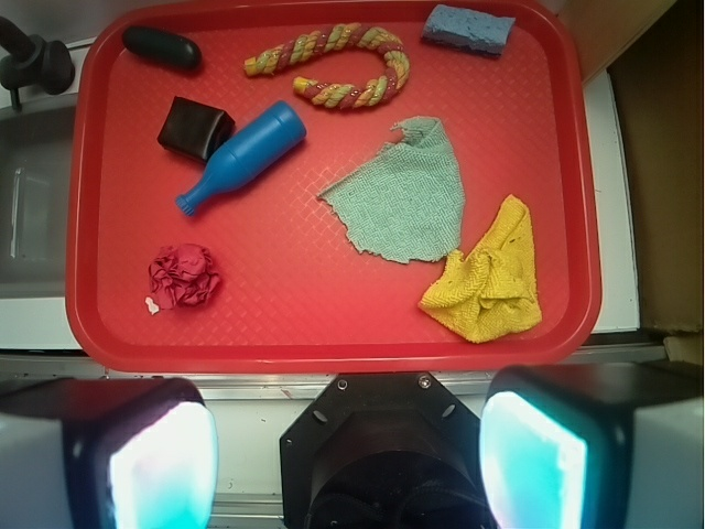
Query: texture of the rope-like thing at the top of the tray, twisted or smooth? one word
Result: twisted
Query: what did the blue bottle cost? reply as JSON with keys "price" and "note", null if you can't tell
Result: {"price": null, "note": "can't tell the price from a photo"}
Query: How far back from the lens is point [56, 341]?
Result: about 0.287 m
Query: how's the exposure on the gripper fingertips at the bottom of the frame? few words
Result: overexposed, glowing white and cyan
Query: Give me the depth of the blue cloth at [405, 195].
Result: about 0.271 m
